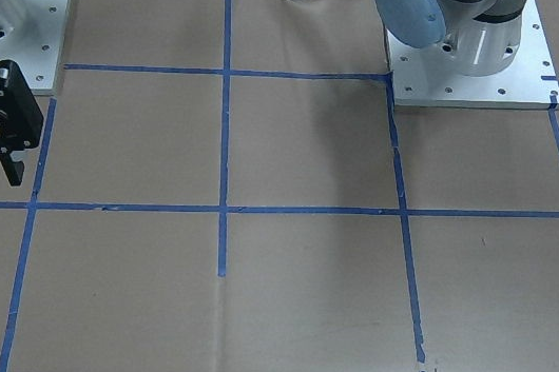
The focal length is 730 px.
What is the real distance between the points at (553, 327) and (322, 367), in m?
0.294
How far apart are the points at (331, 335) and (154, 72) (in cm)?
49.0
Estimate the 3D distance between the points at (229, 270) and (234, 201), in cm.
10.5
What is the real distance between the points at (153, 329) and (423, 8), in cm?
50.1
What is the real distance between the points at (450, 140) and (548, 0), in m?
0.362
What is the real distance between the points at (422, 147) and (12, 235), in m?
0.568
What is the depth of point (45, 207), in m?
0.959
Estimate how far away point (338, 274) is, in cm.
93.6
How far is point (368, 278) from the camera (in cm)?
93.3
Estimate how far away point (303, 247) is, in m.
0.947
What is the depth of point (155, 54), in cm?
110.0
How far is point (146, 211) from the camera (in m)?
0.962
